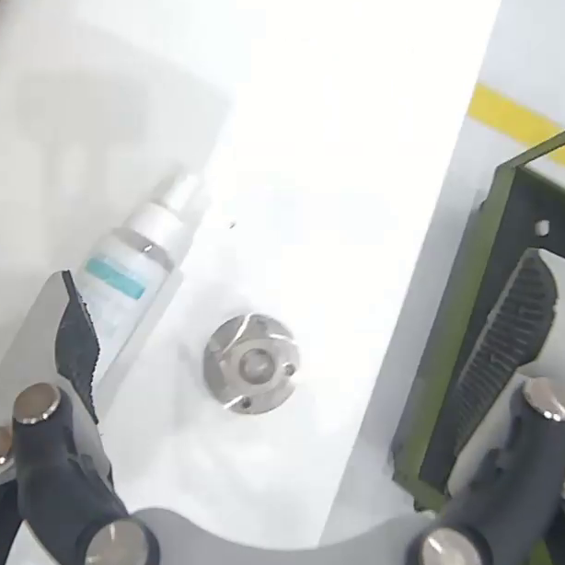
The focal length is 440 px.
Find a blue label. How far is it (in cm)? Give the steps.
Position in the image: (95, 265)
Edge pixels: (87, 261), (141, 294)
Apparent span = sqrt((141 - 87)**2 + (294 - 261)**2) = 63 px
Real span ~ 3.1 cm
Distance from the camera = focal length * real span / apparent span = 440 * 3.1 / 63 = 21.7 cm
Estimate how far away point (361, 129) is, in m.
0.294
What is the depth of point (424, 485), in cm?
75.3
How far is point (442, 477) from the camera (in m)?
0.787
